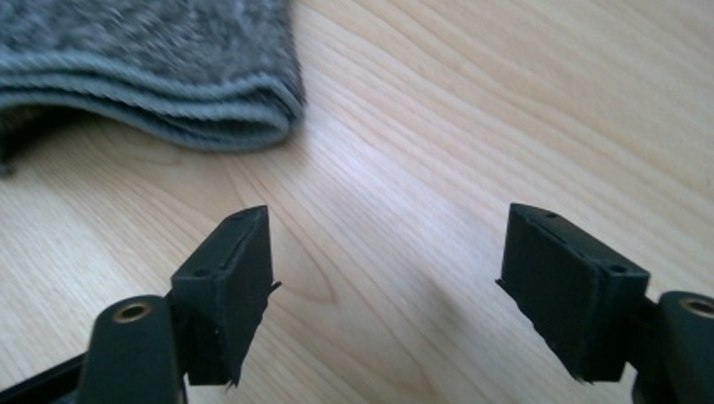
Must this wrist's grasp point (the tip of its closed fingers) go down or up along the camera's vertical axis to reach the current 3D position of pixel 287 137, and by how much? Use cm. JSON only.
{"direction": "up", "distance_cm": 3.2}

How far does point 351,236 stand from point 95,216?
0.292ft

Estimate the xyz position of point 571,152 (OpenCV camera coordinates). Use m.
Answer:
(0.092, -0.021, 0.156)

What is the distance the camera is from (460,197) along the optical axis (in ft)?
0.47

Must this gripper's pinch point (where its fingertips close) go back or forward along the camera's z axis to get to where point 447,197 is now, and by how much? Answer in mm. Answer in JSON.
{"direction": "forward", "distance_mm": 29}

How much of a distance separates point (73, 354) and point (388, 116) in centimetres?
13.6

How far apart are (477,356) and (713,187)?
0.13 metres

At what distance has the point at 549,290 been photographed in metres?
0.08

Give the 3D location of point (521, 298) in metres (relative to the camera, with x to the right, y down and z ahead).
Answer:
(0.040, 0.024, 0.089)

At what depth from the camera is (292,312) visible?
0.12 metres

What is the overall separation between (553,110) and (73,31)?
0.611 feet

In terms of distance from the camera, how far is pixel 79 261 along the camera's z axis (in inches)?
4.68

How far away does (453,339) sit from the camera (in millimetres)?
119

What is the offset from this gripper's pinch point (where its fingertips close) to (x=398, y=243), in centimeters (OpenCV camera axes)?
(0.6, 0.8, 1.9)

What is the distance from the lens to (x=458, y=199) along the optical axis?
141 mm

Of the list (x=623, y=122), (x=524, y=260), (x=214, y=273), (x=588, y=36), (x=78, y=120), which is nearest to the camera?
(x=214, y=273)

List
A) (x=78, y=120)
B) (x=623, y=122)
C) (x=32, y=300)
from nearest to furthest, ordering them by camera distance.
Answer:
(x=32, y=300) < (x=78, y=120) < (x=623, y=122)

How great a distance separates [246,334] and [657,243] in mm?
155

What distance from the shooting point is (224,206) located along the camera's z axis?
0.13 meters

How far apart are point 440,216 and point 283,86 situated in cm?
7.3

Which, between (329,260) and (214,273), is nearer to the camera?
(214,273)

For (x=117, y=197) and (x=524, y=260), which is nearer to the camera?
(x=524, y=260)

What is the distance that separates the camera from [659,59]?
18.4 centimetres

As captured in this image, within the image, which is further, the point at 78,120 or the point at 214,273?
the point at 78,120

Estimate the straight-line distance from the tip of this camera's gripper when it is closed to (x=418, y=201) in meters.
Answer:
0.03

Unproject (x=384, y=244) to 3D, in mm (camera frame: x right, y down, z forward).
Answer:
(10, 15, 131)

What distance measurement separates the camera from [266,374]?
0.11m
